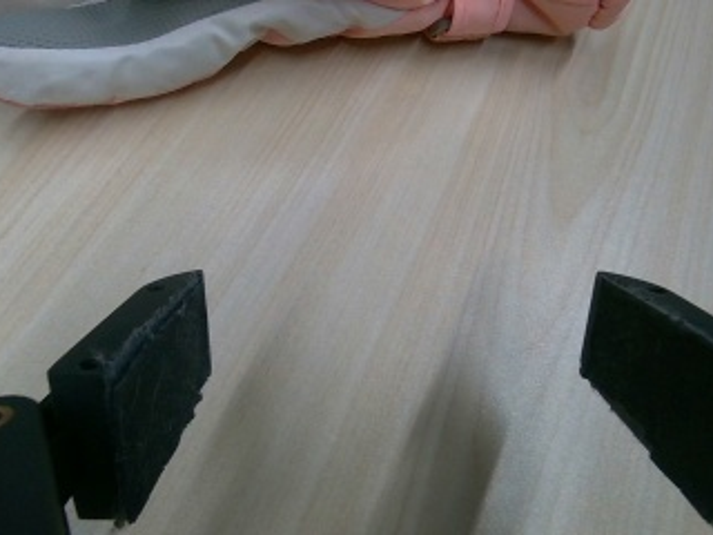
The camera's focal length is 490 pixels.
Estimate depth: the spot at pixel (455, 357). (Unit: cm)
approximately 12.8 cm
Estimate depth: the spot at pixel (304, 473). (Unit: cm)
approximately 11.2 cm
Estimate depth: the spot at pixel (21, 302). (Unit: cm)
approximately 12.1 cm
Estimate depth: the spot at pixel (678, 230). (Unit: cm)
approximately 15.3 cm
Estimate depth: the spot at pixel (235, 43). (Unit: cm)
approximately 14.0 cm
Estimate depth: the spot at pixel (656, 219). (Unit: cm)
approximately 15.4 cm
